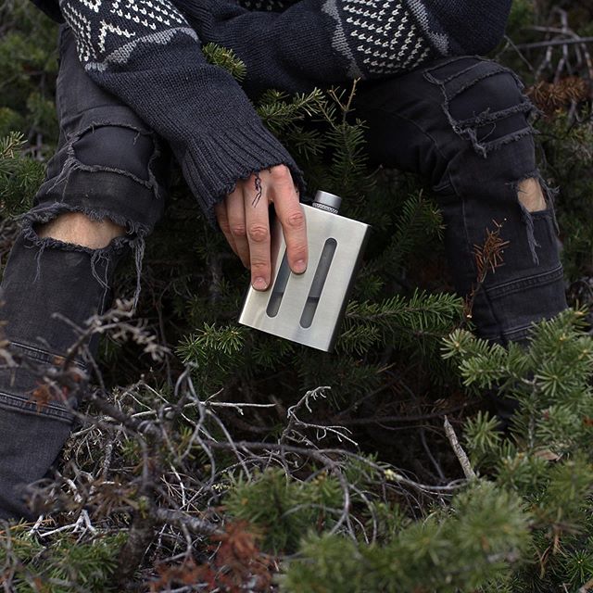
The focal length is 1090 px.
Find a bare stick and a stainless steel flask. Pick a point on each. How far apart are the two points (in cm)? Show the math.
Bare stick: at (459, 451), depth ≈ 92.8 cm
Stainless steel flask: at (317, 284), depth ≈ 99.3 cm
Gap across the image ≈ 18.6 cm
Depth gap = 99.3 - 92.8 = 6.5 cm
Total distance = √(gap across the image² + depth gap²) = √(18.6² + 6.5²) = 19.7 cm
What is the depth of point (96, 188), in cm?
99.5
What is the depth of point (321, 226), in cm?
99.1
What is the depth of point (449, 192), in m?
1.102
